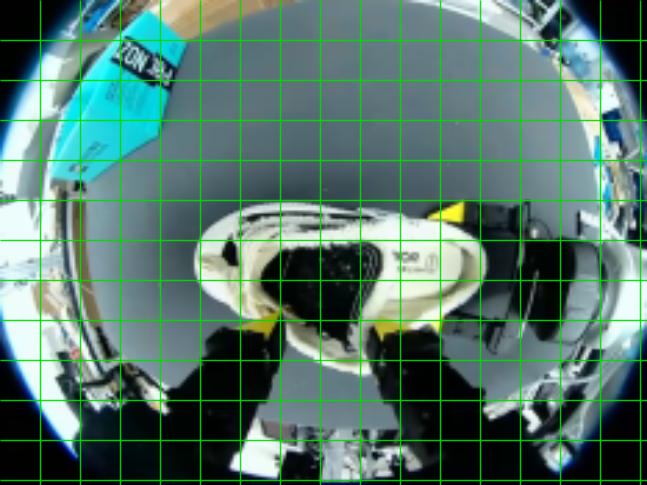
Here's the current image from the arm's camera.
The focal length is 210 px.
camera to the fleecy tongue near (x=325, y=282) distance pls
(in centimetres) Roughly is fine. ~10 cm
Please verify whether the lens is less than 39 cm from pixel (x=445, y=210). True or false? True
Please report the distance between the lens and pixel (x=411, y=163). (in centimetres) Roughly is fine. ~19 cm
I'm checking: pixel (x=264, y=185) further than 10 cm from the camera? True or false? True
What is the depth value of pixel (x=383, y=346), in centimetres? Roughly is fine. ~7 cm
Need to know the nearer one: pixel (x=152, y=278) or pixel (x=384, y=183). Pixel (x=384, y=183)
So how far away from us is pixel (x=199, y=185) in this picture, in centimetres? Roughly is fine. ~22 cm
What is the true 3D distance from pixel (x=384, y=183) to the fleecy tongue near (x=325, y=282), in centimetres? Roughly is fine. ~13 cm
